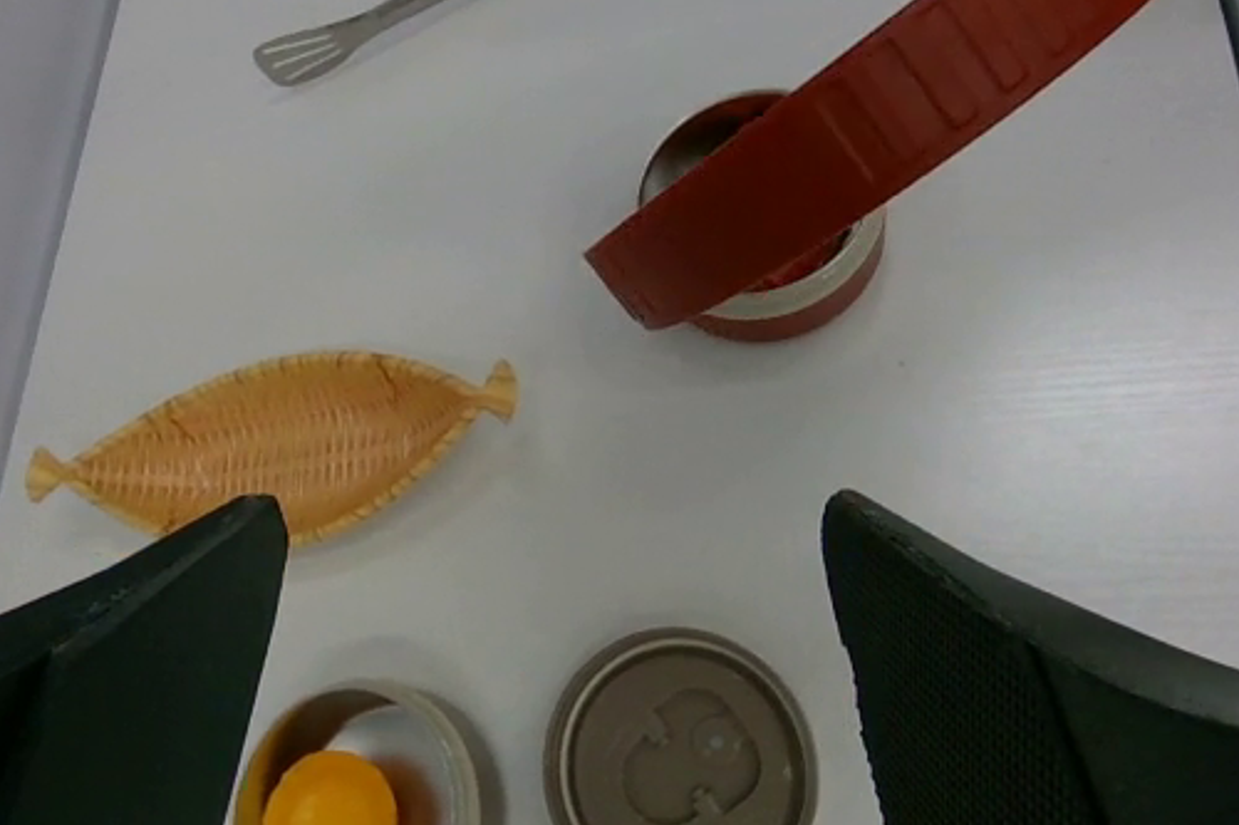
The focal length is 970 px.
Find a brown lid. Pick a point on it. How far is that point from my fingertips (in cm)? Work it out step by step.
Where the fingertips would meet: at (544, 520), depth: about 14.9 cm
Brown lid: at (682, 789), depth: about 41.2 cm
Ahead = object depth - fingertip depth = 41.2 - 14.9 = 26.3 cm
Right of the fingertips: about 6.1 cm
Down from the fingertips: about 14.9 cm
Total distance = sqrt(ahead^2 + right^2 + down^2) = sqrt(26.3^2 + 6.1^2 + 14.9^2) = 30.8 cm
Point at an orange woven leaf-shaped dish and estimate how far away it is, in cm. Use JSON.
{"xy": [330, 432], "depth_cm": 53.3}
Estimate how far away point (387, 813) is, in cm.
42.5
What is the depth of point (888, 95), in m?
0.13
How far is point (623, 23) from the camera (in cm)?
57.1
